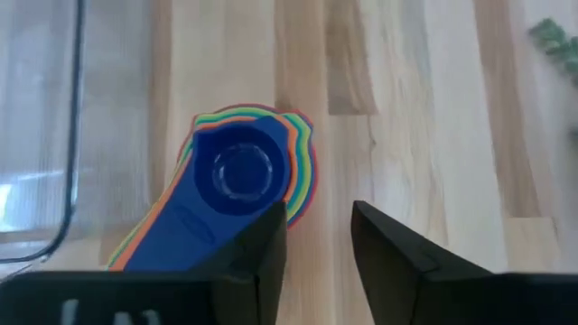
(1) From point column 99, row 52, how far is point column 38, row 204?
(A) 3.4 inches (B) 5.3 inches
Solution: (B) 5.3 inches
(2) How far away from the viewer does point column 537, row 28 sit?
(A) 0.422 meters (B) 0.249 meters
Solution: (B) 0.249 meters
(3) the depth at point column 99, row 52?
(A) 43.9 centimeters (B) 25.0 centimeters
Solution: (B) 25.0 centimeters
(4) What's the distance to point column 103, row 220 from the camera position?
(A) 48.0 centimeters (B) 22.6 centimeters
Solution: (B) 22.6 centimeters
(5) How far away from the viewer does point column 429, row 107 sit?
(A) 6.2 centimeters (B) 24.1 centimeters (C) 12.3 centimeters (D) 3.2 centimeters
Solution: (B) 24.1 centimeters
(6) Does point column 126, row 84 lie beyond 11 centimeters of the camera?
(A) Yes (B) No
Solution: (A) Yes
